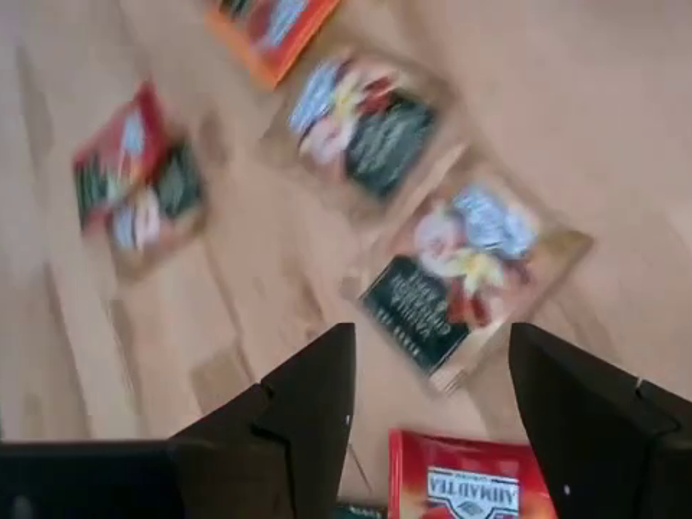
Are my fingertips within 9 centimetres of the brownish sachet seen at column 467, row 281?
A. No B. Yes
B
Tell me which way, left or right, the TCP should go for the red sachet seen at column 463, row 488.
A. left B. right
B
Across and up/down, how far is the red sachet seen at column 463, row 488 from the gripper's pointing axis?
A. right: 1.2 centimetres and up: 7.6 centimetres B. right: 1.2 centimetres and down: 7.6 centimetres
B
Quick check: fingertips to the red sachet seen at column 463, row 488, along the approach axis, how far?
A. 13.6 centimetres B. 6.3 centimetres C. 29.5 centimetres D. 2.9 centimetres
D
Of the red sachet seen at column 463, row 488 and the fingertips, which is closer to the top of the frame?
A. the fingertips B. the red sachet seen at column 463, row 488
A
